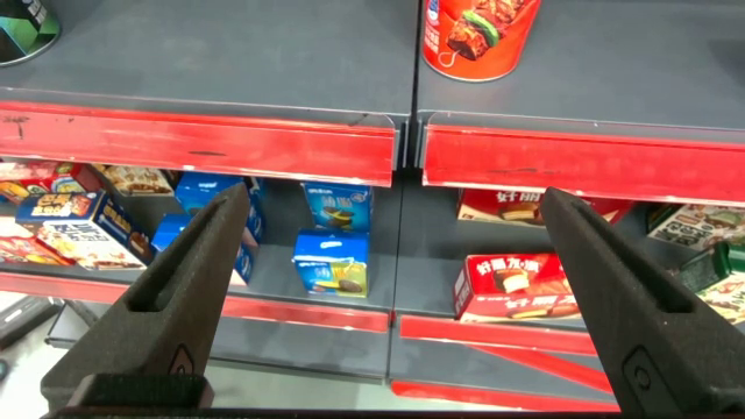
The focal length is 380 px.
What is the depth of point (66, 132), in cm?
26.3
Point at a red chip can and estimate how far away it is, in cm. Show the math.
Position in the image: (477, 29)
Edge pixels: (423, 40), (525, 40)
Size in the image = 525 - 423 = 102 px
True size ≈ 6.8 cm
Depth = focal length × true size / size in the image = 380 × 6.8 / 102 = 25.3 cm
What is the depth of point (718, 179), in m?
0.247
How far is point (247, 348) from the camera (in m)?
1.017
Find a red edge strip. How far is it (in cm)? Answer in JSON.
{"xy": [254, 309], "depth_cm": 63.4}
